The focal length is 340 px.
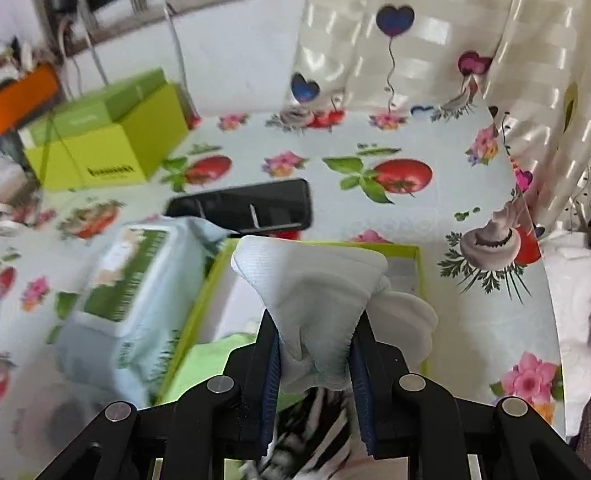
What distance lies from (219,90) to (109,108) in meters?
0.20

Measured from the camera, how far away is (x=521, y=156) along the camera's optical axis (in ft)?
1.38

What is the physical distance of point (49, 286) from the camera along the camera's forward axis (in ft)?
1.07

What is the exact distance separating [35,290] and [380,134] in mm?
492

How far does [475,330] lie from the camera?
21.2 cm

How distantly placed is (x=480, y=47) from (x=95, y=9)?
2.222 feet

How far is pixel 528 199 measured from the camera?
440 millimetres

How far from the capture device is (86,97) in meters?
0.44

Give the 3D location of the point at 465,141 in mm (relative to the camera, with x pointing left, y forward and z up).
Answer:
(-196, 345, 113)

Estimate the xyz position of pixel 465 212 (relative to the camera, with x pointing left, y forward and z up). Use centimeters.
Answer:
(-15.8, 28.8, 2.5)

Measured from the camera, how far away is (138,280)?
0.21m

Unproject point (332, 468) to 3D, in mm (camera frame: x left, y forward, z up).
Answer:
(-16, 134, -108)

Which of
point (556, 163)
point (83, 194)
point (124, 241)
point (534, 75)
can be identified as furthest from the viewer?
point (83, 194)

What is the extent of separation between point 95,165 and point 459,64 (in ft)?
1.71

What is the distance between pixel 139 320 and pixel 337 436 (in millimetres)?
138

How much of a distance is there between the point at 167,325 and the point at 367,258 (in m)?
0.16

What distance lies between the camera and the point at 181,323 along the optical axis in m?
0.22

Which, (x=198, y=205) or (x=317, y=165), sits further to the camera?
(x=317, y=165)

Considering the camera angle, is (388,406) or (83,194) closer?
(388,406)

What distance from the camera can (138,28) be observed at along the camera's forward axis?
0.46 m

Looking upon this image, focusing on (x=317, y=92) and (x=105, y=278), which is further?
(x=317, y=92)

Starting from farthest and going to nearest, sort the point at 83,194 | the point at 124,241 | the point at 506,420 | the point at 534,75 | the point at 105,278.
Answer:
the point at 83,194 > the point at 534,75 > the point at 124,241 > the point at 105,278 > the point at 506,420

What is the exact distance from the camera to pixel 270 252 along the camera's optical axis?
11.6 centimetres
